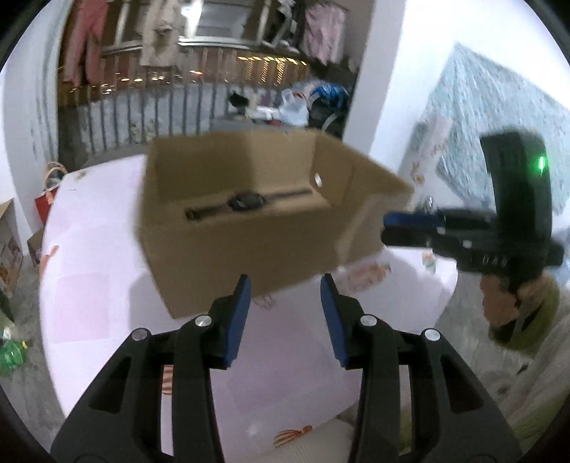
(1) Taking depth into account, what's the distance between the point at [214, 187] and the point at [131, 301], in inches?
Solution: 8.9 inches
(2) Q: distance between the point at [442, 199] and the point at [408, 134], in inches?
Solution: 22.7 inches
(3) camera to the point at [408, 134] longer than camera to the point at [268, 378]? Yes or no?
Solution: Yes
